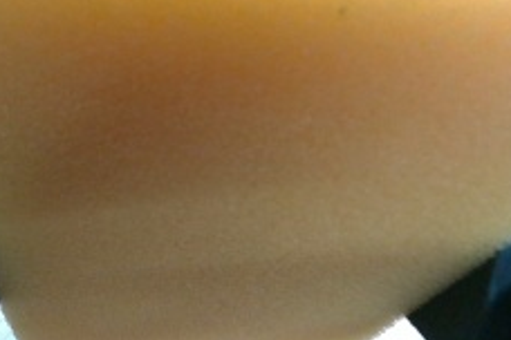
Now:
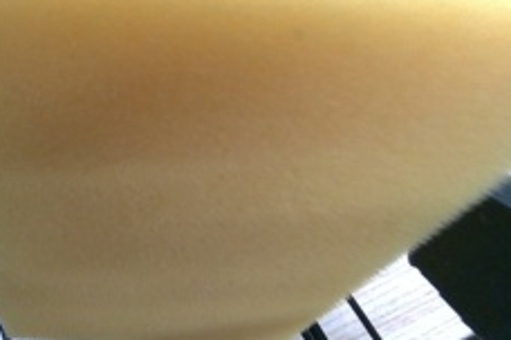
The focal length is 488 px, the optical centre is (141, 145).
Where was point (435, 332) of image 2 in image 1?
hidden
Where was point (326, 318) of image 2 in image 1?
hidden
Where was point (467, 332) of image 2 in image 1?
hidden
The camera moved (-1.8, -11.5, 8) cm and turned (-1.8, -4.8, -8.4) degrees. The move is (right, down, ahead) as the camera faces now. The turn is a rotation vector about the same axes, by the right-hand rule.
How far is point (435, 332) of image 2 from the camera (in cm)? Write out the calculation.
In image 1: hidden, so can't triangulate
Estimated depth ≈ 16.4 cm
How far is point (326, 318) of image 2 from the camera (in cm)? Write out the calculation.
In image 1: hidden, so can't triangulate
Estimated depth ≈ 16.2 cm
